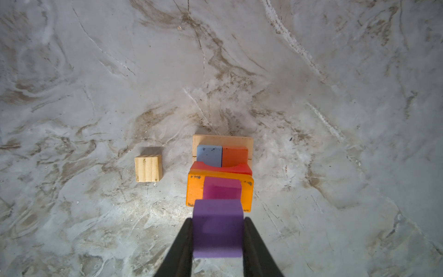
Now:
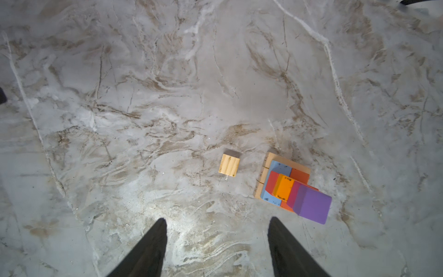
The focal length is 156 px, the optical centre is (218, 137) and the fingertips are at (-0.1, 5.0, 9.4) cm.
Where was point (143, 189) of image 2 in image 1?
[63, 227]
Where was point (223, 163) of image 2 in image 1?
[138, 169]
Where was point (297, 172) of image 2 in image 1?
[230, 152]
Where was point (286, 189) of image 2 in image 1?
[197, 191]
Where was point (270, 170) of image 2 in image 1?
[195, 160]
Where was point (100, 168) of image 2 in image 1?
[2, 220]
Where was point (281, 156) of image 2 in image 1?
[213, 135]
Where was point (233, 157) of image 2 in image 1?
[149, 157]
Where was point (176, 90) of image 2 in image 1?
[50, 93]
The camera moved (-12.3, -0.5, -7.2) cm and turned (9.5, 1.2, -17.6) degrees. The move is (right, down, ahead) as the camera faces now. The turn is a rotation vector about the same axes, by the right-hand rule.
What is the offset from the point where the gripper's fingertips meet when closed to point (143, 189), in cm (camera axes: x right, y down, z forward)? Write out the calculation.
In image 1: (63, 227)
Lens distortion: small
Without the rotation = (63, 227) rotated by (-9.5, -1.2, 17.6) degrees = (15, 207)
Disparity in x = 15 - 143 = -128 px
Pixels from centre = 15 - 218 = -203 px
Depth = (focal length · move right - pixels from centre · move ahead) / disparity = (156 · (-12.3) - (-203) · (-7.2)) / (-128) = (-1918.8 - 1461.6) / (-128) = -3380.4 / (-128) = 26.4 cm
Right of the camera ≈ -12.6 cm
Down from the camera ≈ 8.3 cm
From the fingertips = (right, down, depth) - fingertips = (-12.6, 8.3, 26.4) - (-0.1, 5.0, 9.4) = (-12.5, 3.3, 17.0) cm
Would the fingertips close on that exact spot? no
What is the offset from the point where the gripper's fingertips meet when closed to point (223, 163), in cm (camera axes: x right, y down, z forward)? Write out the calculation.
In image 1: (138, 169)
Lens distortion: small
Without the rotation = (138, 169) rotated by (-9.5, -1.2, 17.6) degrees = (121, 169)
Disparity in x = 121 - 223 = -102 px
Pixels from centre = 121 - 218 = -97 px
Depth = (focal length · move right - pixels from centre · move ahead) / disparity = (156 · (-12.3) - (-97) · (-7.2)) / (-102) = (-1918.8 - 698.4) / (-102) = -2617.2 / (-102) = 25.7 cm
Right of the camera ≈ 0.8 cm
Down from the camera ≈ 4.0 cm
From the fingertips = (right, down, depth) - fingertips = (0.8, 4.0, 25.7) - (-0.1, 5.0, 9.4) = (0.9, -1.0, 16.3) cm
Would the fingertips close on that exact spot? no
